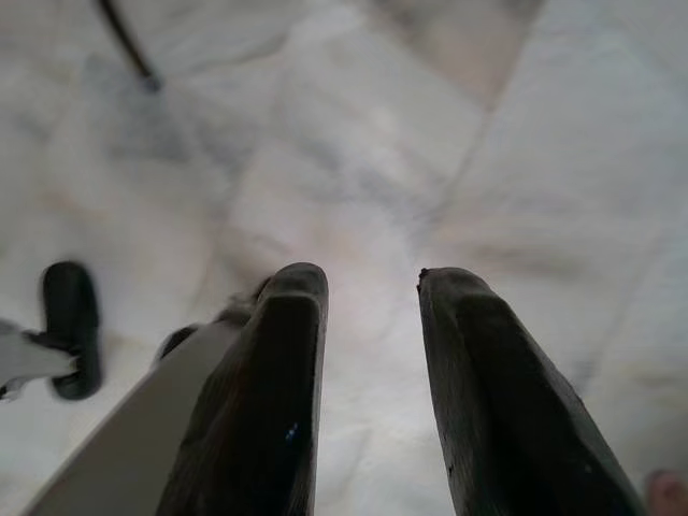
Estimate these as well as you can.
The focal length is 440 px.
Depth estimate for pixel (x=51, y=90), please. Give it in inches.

23.8

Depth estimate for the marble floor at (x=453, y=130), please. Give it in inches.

25.0

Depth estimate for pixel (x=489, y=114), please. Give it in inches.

25.0

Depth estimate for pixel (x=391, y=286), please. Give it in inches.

25.6

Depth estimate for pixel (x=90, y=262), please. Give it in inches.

24.6

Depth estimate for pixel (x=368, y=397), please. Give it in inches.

26.0

